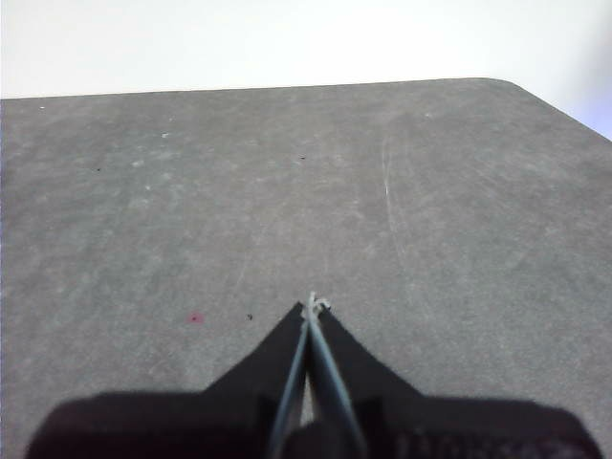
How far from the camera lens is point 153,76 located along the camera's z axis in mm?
688

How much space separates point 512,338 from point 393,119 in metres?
0.394

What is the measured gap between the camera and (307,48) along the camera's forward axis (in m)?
0.691

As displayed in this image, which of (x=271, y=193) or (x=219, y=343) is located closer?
(x=219, y=343)

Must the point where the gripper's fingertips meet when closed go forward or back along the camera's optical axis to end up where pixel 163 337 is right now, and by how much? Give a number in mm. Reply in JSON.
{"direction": "forward", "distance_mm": 143}

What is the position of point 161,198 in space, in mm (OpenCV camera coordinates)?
(-149, -29, 423)

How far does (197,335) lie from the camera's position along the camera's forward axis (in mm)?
278

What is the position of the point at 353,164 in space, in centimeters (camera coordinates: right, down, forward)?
(4.4, -7.1, 48.1)

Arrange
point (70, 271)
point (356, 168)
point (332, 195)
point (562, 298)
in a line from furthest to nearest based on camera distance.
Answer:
point (356, 168), point (332, 195), point (70, 271), point (562, 298)

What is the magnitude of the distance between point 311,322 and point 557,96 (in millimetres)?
847

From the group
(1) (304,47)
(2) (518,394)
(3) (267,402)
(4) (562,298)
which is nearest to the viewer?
(3) (267,402)

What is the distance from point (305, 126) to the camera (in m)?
0.583

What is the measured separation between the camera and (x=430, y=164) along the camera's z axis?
18.85 inches

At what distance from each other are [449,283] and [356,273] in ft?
0.226

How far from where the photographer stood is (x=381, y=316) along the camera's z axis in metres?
0.290

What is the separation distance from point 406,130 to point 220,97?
312 millimetres

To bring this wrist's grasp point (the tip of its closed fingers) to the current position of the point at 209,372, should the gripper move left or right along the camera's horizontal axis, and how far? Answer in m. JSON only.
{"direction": "left", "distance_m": 0.061}

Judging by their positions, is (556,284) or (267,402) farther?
(556,284)

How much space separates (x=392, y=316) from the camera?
0.291m

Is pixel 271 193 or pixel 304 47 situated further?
pixel 304 47

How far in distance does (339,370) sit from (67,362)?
0.237 meters

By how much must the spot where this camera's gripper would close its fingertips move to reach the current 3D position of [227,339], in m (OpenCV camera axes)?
(-0.055, 0.045, 0.141)

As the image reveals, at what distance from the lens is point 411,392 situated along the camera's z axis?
0.081m

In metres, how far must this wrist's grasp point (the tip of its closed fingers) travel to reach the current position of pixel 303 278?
0.190

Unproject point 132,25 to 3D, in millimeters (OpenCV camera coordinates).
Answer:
(-268, -301, 642)

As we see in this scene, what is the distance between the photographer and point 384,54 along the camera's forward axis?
71.0cm

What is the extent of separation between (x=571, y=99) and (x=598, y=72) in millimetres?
60
